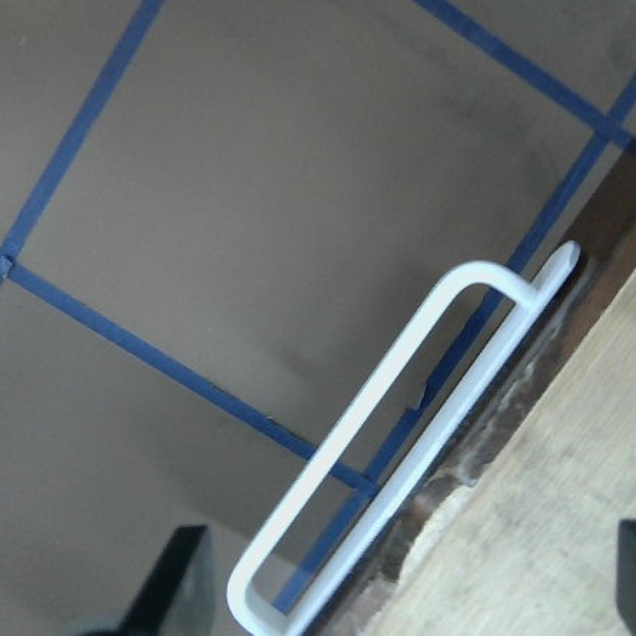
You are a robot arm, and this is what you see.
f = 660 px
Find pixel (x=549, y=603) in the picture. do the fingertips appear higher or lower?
higher
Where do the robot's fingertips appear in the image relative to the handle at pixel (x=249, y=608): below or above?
above
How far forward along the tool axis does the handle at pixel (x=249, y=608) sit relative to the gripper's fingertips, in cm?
8.6
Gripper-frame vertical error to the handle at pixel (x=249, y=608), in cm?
6.9 down
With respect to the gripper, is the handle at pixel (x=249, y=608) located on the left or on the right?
left
